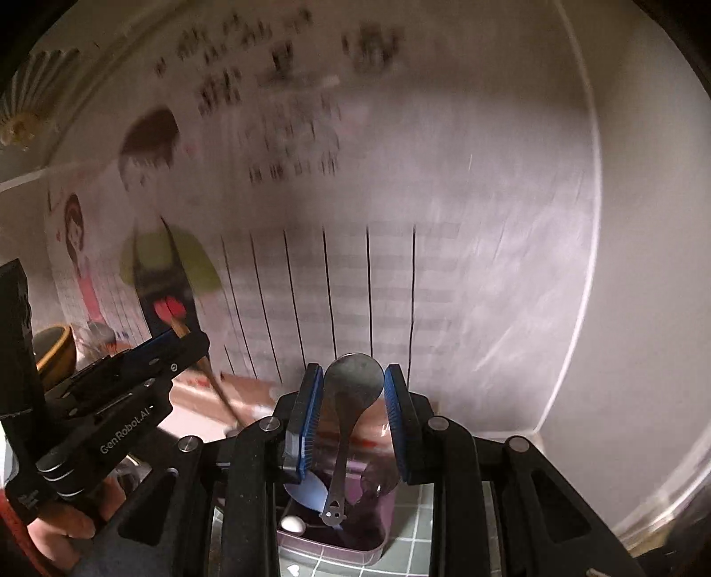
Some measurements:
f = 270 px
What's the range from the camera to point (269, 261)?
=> 274 millimeters
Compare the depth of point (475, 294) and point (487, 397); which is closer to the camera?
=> point (475, 294)
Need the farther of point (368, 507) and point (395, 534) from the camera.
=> point (395, 534)
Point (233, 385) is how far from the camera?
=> 376 millimeters
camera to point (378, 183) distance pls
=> 218 millimeters
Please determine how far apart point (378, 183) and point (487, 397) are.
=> 258 millimeters
